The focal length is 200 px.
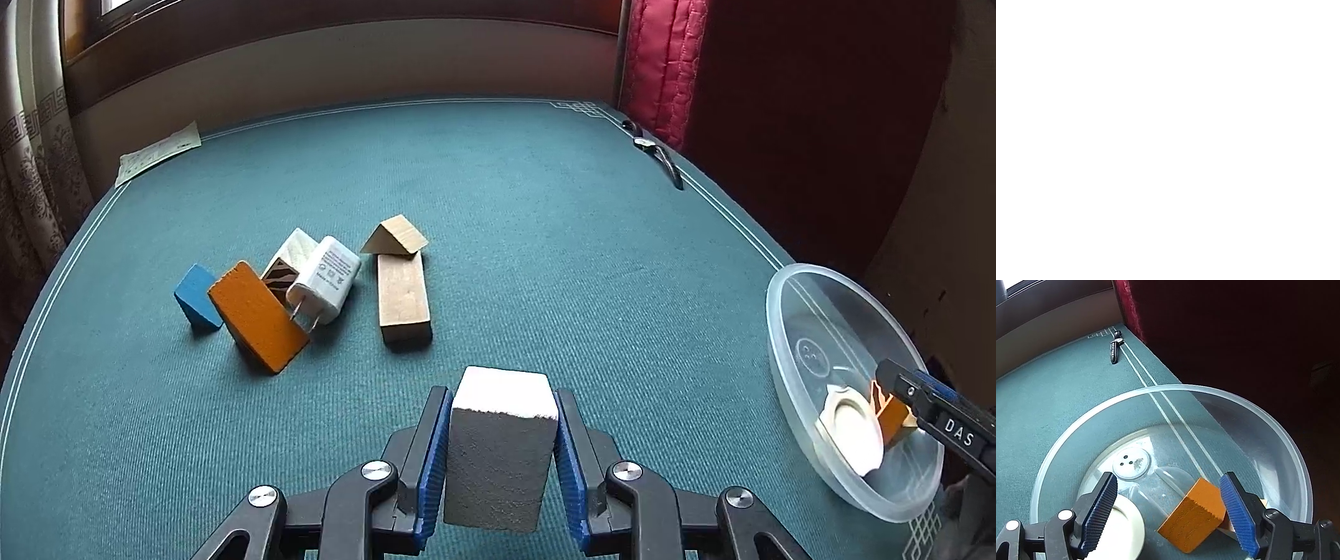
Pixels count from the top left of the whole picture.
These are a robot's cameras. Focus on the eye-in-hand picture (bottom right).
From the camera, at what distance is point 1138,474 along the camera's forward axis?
6.91 inches

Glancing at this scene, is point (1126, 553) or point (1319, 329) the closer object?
point (1126, 553)

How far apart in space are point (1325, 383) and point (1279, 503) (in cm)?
118.4

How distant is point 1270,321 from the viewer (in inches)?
19.93

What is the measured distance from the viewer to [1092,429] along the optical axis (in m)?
0.196

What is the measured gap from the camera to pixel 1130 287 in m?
0.352

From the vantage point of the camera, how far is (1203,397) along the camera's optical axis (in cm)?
20.6

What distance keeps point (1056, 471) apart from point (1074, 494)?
28 millimetres

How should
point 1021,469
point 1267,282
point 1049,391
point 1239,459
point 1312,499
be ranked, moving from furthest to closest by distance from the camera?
point 1267,282, point 1049,391, point 1021,469, point 1239,459, point 1312,499

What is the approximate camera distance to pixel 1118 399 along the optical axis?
20.7 cm

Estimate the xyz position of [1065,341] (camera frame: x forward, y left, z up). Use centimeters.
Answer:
(55.7, 33.9, 26.0)

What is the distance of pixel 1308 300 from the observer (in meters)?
0.519

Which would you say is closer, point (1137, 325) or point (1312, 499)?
point (1312, 499)

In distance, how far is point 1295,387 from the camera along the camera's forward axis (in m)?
0.760

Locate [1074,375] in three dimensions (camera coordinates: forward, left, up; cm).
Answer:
(34.4, 17.9, 8.4)

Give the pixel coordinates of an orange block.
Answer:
[1193,515]

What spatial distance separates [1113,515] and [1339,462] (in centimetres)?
117.4

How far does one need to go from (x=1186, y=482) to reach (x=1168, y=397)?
9.7 cm
